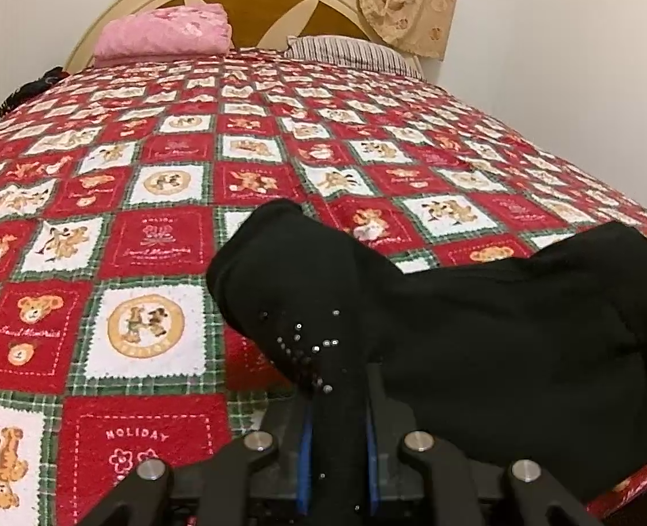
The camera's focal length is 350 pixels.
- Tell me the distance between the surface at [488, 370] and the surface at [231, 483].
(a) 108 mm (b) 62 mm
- a
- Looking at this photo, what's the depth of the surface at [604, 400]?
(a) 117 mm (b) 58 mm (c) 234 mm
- a
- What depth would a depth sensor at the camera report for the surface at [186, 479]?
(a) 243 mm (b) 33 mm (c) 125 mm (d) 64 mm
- d
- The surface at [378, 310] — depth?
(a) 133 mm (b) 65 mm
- a
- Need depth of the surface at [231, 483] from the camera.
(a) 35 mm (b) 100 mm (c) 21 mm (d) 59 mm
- d
